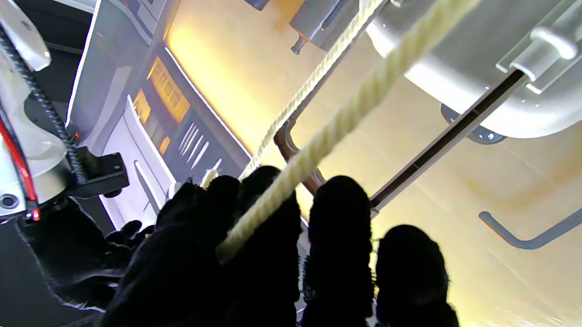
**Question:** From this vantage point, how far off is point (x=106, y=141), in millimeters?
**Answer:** Its depth is about 856 mm.

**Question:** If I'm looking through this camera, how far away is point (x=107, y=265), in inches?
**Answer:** It's 9.8 in away.

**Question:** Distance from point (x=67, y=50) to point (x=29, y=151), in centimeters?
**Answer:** Roughly 370.3 cm.

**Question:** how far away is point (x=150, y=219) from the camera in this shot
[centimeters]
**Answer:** It's about 71.1 cm away.

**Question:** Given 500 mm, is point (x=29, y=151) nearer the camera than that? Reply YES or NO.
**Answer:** YES

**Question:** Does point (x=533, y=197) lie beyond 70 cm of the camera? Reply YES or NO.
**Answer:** NO

